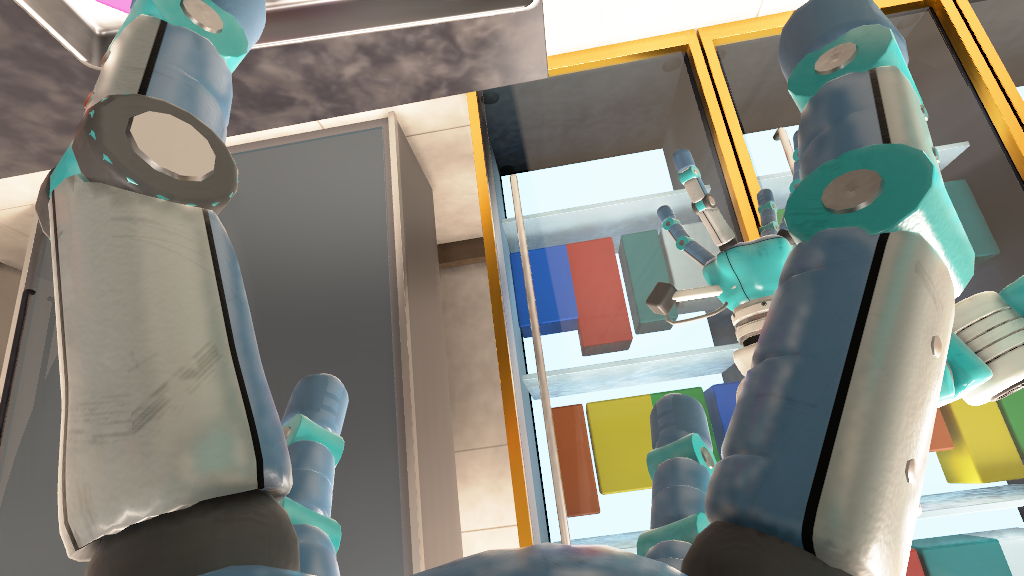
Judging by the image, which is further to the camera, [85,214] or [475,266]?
[475,266]

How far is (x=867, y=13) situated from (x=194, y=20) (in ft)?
0.311

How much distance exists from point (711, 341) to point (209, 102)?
2246mm

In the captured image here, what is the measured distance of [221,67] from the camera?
7.3 cm

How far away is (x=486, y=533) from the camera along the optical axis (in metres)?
2.794

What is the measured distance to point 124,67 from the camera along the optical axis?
62mm

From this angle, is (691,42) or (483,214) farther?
(691,42)

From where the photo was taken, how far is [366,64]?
2.091 ft

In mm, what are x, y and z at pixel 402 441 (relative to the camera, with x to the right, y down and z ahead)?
(-345, 484, 1718)

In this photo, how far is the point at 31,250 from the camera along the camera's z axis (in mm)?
2298

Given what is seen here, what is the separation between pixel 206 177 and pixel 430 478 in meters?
1.899

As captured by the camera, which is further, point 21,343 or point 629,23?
point 21,343

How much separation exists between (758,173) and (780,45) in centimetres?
253.0

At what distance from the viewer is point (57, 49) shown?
1.858 feet

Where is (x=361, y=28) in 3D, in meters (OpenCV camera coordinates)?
(-0.147, -0.253, 0.530)

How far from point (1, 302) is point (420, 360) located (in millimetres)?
2461

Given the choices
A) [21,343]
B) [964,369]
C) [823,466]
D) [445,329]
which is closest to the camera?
[823,466]

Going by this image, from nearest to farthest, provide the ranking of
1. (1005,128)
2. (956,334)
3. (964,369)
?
(964,369) < (956,334) < (1005,128)

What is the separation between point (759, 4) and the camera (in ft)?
6.077

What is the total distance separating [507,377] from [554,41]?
3.840 feet

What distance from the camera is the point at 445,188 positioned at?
2.697 m

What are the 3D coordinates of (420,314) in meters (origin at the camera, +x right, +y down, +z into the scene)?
(-0.344, 0.100, 2.048)

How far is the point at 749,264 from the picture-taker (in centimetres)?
45.7
